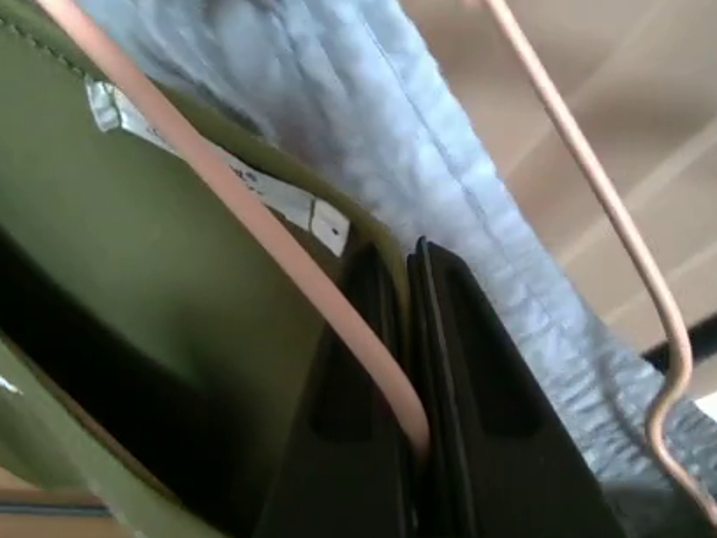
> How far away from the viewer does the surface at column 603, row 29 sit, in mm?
468 millimeters
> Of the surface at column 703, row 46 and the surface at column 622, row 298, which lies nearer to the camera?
the surface at column 703, row 46
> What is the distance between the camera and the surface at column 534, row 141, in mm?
564 millimeters
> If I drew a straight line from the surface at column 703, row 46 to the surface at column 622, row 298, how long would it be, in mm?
428 millimeters
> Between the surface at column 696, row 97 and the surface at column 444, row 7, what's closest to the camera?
the surface at column 444, row 7
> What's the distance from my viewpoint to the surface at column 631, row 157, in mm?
620 millimeters
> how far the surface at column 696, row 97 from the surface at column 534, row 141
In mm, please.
163 millimeters
